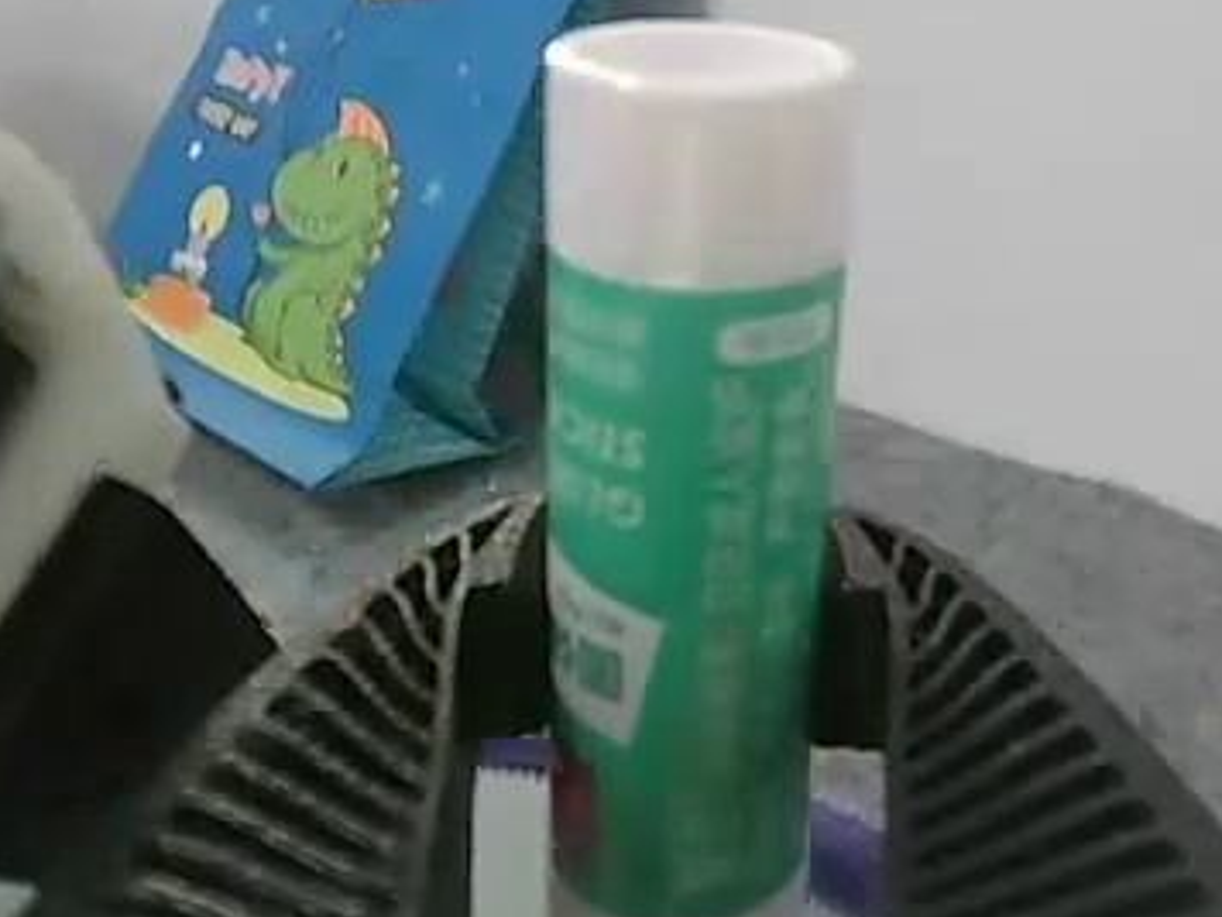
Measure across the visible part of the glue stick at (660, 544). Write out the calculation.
Physical size ≈ 2.0 cm
Edge pixels: (550, 544), (822, 544)
Size in the image = 822 - 550 = 272 px
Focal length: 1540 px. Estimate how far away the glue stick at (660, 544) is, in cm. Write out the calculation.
Depth = focal length · physical size / size in the image = 1540 · 2.0 / 272 = 11.3 cm
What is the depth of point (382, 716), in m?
0.096
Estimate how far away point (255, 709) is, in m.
0.093
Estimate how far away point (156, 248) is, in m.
0.601
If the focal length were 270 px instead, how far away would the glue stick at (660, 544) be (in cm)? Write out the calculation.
Depth = focal length · physical size / size in the image = 270 · 2.0 / 272 = 2.0 cm
